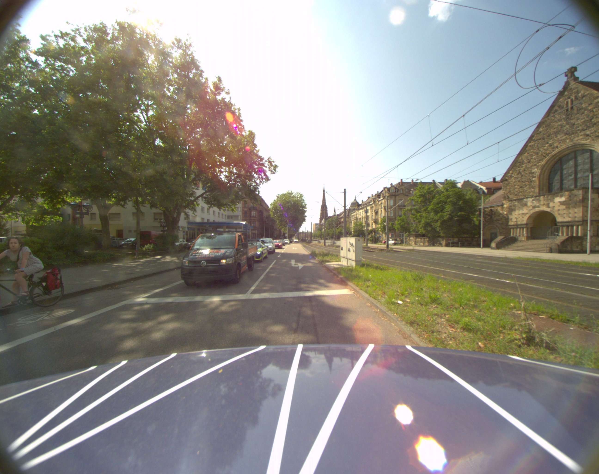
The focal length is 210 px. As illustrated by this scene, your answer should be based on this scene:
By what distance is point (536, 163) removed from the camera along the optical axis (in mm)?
29112

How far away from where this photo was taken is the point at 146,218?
134 feet

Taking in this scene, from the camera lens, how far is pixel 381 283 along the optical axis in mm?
6581

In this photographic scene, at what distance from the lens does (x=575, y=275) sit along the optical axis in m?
8.78

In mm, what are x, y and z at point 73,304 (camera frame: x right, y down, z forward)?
(-6523, 1859, 6028)

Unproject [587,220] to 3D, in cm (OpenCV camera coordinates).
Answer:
(2751, -182, 2017)

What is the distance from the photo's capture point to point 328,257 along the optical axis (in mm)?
16791

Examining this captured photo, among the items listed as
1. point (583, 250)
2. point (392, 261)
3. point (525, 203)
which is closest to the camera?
point (392, 261)

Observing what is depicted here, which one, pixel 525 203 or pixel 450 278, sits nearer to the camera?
pixel 450 278

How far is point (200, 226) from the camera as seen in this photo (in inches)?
1987

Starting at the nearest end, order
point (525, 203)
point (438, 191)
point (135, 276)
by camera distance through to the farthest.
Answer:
point (135, 276)
point (525, 203)
point (438, 191)

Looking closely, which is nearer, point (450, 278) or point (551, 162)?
point (450, 278)

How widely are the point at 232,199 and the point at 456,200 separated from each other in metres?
37.1

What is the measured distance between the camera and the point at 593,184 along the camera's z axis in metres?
24.1

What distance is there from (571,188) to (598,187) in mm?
2350

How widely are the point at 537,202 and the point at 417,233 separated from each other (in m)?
20.8

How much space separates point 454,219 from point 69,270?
46.1 metres

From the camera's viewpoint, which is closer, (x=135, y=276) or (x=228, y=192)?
(x=135, y=276)

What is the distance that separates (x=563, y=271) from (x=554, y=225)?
26844 mm

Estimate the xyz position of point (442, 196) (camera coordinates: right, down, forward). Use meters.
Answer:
(26.31, -7.96, 38.93)

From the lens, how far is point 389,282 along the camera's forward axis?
6.86 m

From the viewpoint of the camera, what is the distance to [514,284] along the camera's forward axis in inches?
278

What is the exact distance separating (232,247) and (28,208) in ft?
127
